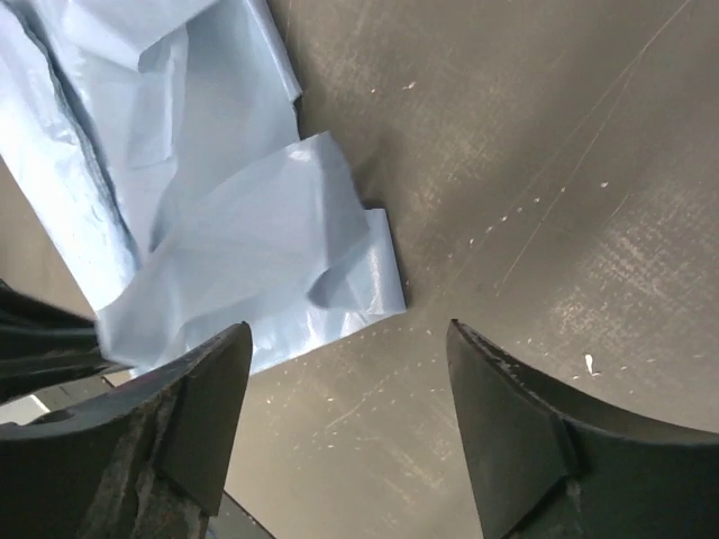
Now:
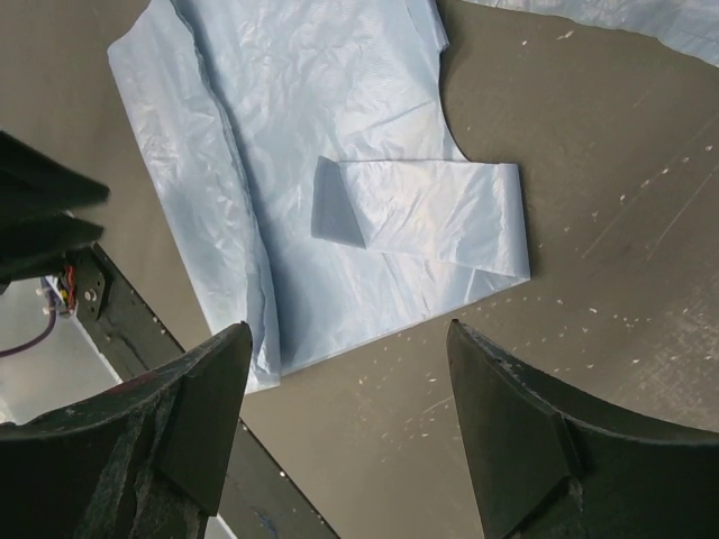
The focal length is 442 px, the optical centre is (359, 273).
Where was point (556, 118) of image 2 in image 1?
[409, 165]
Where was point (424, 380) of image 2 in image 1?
[323, 399]
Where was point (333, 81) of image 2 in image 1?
[199, 117]
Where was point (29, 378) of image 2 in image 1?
out of view
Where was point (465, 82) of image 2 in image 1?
[324, 126]
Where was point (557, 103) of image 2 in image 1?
[408, 151]
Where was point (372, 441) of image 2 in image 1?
[286, 453]
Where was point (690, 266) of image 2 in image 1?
[530, 303]
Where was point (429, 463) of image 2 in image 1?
[338, 469]
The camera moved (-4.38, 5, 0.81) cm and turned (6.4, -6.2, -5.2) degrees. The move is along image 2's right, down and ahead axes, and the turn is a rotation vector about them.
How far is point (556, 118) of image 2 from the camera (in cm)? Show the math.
In image 1: (409, 165)
Lens distortion: small
With the camera's turn undone = (409, 165) rotated by (-6.4, 6.2, 5.2) degrees = (464, 222)
Disparity in y = 222 − 118 = 104 px
Pixels from centre = 222 − 273 = -51 px
Depth = (focal length × move down − pixels from centre × move ahead) ÷ disparity = (442 × 5 − (-51) × 0.81) ÷ 104 = (2210 − (-41.31)) ÷ 104 = 2251.31 ÷ 104 = 21.6 cm
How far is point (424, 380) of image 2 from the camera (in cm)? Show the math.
In image 1: (323, 399)
Lens distortion: small
With the camera's turn undone = (323, 399) rotated by (-6.4, 6.2, 5.2) degrees = (356, 452)
Disparity in y = 452 − 380 = 72 px
Pixels from centre = 452 − 273 = 179 px
Depth = (focal length × move down − pixels from centre × move ahead) ÷ disparity = (442 × 5 − 179 × 0.81) ÷ 72 = (2210 − 144.99) ÷ 72 = 2065.01 ÷ 72 = 28.7 cm
